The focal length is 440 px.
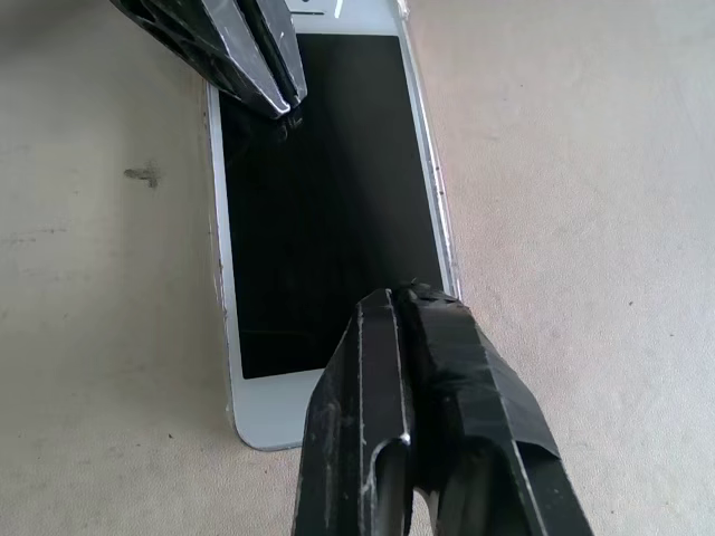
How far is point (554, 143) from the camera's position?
0.420 ft

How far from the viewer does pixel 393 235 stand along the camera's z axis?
4.26 inches

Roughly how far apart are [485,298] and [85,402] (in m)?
0.097

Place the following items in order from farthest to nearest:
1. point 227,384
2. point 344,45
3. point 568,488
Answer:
point 344,45 → point 227,384 → point 568,488

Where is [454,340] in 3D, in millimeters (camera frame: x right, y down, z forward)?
(16, 11, 68)

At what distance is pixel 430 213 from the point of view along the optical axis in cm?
11.1

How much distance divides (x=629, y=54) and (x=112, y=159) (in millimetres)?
157

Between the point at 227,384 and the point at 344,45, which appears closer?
the point at 227,384

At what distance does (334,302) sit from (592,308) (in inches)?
2.84

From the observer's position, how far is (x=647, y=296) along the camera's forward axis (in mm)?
123

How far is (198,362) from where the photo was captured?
0.099m

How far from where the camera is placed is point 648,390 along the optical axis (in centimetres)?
11.7

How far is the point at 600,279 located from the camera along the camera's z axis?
0.399ft

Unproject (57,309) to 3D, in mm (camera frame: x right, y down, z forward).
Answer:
(-65, 9, 97)

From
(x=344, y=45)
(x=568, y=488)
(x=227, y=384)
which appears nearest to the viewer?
(x=568, y=488)

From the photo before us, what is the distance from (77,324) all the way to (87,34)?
0.071 meters

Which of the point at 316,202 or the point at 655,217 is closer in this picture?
the point at 316,202

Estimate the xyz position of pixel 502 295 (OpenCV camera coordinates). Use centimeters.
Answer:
(4.0, 0.7, 11.6)

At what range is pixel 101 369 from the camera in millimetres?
96

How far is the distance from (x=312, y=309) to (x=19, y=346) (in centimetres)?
6.3

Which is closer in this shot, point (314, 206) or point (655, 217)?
point (314, 206)

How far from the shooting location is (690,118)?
5.50 inches
